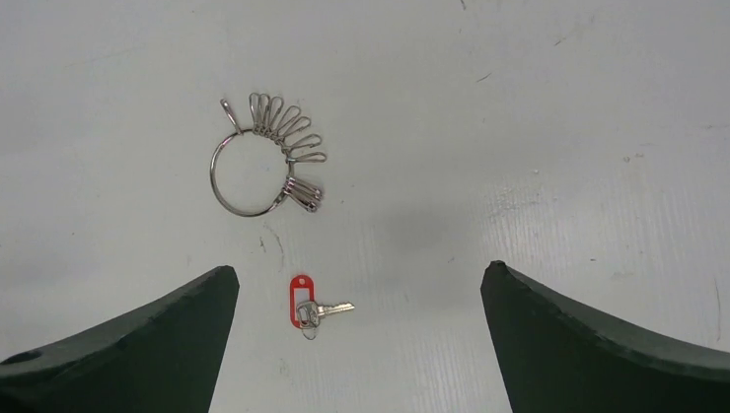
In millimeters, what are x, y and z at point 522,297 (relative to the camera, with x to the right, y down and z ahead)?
(42, 24, 113)

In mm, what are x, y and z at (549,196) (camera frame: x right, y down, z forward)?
(153, -8, 354)

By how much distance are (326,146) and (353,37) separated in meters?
0.10

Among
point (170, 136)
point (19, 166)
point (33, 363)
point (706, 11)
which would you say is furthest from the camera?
point (19, 166)

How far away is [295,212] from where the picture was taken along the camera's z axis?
39.3cm

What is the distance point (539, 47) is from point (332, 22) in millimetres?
182

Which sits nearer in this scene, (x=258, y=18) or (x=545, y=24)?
(x=545, y=24)

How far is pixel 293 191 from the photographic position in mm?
392

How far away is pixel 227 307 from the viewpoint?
0.14 m

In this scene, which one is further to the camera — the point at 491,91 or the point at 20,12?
the point at 20,12

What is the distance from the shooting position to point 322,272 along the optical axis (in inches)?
15.19

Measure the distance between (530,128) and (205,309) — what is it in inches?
12.47

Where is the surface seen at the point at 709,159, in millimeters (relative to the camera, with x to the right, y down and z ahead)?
(270, -37, 334)

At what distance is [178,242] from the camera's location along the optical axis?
1.355 feet

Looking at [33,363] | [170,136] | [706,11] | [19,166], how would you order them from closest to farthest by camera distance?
1. [33,363]
2. [706,11]
3. [170,136]
4. [19,166]

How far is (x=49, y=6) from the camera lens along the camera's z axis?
17.70 inches

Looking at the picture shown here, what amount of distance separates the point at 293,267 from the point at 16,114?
0.35 meters

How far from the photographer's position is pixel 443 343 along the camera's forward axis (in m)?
0.36

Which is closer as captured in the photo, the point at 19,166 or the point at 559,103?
the point at 559,103

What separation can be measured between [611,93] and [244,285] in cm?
36.0

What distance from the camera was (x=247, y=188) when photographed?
402 mm

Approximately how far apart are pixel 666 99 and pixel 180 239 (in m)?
0.44

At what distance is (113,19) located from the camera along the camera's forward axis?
0.43 m
